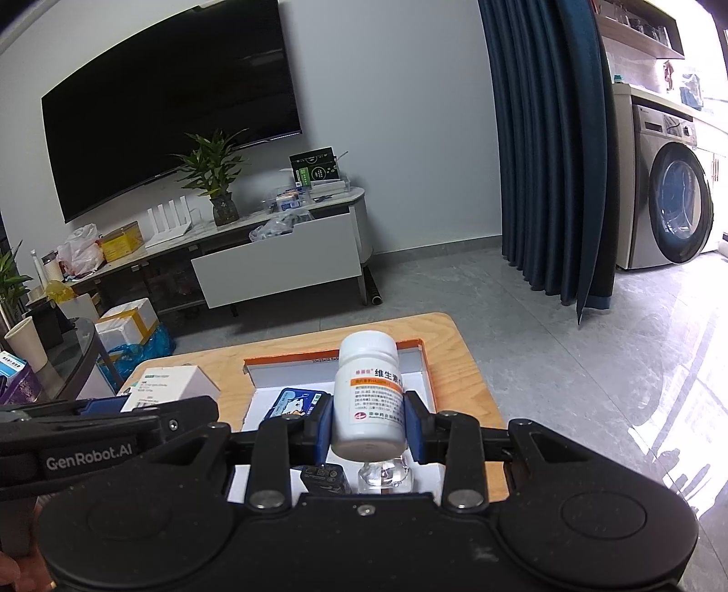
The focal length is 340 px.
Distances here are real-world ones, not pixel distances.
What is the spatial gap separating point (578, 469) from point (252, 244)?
1171 mm

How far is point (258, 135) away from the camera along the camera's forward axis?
125.8 centimetres

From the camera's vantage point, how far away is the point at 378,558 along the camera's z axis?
4.3 centimetres

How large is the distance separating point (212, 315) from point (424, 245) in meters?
1.122

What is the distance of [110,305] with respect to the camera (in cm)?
124.3

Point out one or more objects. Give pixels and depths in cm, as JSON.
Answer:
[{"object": "potted plant", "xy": [216, 182], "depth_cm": 118.9}, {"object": "white pill bottle", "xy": [370, 396], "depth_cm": 12.5}, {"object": "low white cabinet", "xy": [278, 269], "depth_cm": 116.6}, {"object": "black tv", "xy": [169, 119], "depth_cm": 113.7}]

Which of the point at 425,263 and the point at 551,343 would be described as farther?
the point at 425,263

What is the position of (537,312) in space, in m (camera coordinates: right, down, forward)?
(0.638, -0.024, 1.157)

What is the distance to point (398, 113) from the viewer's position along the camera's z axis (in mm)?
1327

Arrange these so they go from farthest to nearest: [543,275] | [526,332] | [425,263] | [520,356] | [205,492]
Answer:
[425,263] > [543,275] > [526,332] > [520,356] > [205,492]

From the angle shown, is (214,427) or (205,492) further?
(214,427)

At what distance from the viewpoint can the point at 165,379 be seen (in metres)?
0.167

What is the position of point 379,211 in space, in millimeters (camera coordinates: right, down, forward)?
(63, -516, 1583)

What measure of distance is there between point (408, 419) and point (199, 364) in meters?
0.498

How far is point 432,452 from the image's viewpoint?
0.094 meters

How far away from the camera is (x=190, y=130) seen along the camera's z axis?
1.185 m

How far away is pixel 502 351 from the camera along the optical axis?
3.334ft

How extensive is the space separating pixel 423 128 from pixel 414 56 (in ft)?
1.187
